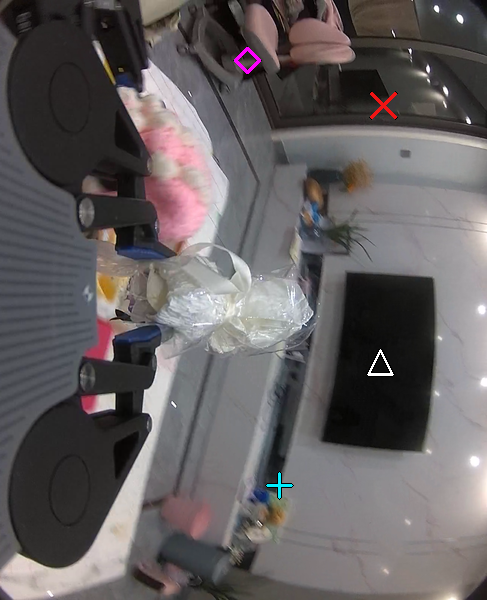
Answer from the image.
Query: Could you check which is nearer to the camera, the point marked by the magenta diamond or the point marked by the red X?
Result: point marked by the magenta diamond
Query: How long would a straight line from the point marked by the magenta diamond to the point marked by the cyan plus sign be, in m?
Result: 2.71
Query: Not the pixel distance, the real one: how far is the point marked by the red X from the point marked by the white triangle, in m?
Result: 2.07
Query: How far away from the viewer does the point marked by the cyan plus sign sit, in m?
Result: 1.51
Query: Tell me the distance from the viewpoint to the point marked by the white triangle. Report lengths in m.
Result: 1.53
